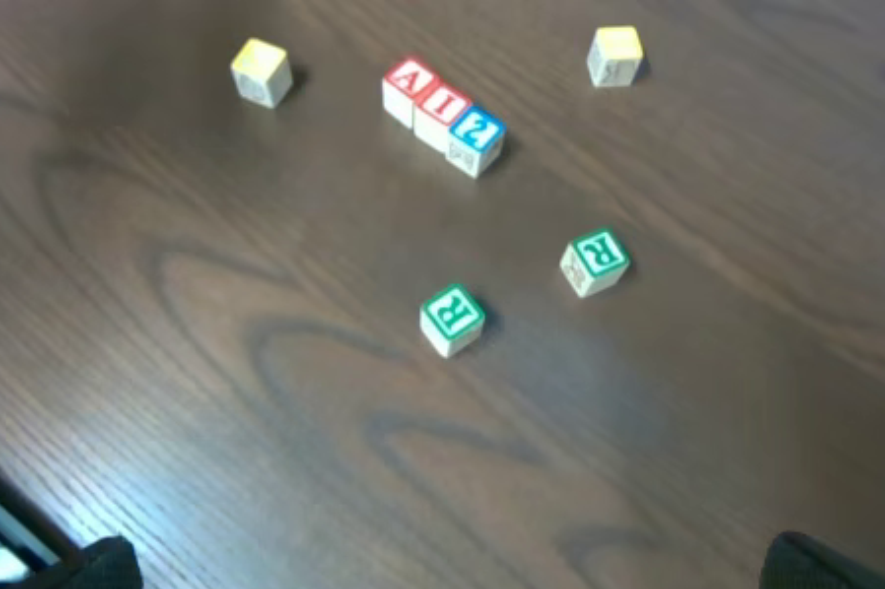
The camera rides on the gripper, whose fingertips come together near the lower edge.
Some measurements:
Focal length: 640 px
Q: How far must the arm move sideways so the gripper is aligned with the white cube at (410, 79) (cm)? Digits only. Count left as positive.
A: 2.5
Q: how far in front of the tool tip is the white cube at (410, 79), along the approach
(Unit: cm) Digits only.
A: 41.6
